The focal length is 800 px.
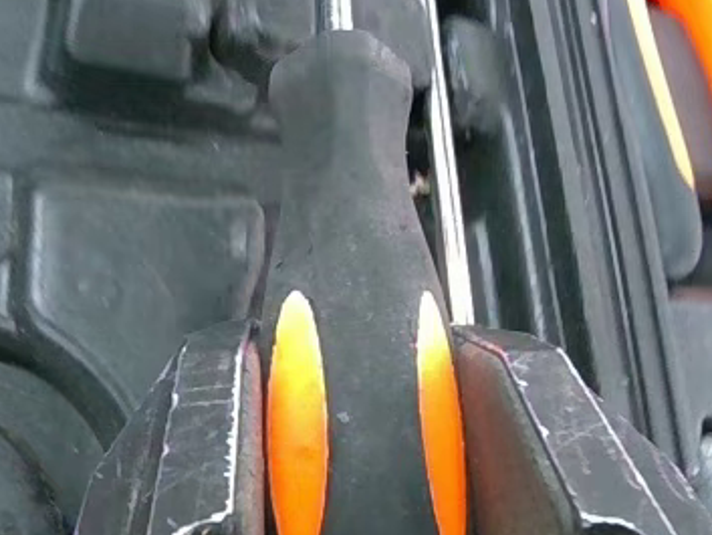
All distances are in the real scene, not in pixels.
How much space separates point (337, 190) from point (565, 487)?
0.049 meters

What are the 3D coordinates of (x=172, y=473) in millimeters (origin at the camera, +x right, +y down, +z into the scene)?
(-16, 18, 66)

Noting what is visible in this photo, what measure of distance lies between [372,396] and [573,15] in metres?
0.109

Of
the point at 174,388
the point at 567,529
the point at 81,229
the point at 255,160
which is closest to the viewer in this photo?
the point at 567,529

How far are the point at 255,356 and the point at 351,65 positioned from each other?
4.4cm

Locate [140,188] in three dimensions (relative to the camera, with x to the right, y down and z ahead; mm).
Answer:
(-31, -11, 115)

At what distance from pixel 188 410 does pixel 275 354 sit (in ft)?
0.047

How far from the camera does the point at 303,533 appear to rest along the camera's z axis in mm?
72

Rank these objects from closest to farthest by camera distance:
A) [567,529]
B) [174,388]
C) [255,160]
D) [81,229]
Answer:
[567,529] → [174,388] → [81,229] → [255,160]

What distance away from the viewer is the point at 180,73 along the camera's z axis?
0.128 m

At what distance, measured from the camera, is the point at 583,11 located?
16.3 centimetres

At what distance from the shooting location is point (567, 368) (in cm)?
8.4

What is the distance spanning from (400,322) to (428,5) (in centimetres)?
8.5

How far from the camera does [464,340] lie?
0.094 meters

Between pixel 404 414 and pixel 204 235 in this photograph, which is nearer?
pixel 404 414

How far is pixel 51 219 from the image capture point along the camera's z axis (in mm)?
107

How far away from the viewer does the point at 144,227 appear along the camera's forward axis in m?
0.112

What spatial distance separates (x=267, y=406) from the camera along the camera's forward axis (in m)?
0.084

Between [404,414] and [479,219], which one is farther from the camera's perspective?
[479,219]

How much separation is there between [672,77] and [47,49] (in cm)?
13.3

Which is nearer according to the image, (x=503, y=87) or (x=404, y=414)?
(x=404, y=414)

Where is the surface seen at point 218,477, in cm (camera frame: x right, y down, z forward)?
(-1.2, 1.8, 6.6)

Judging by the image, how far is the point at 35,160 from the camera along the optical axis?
11.8 cm
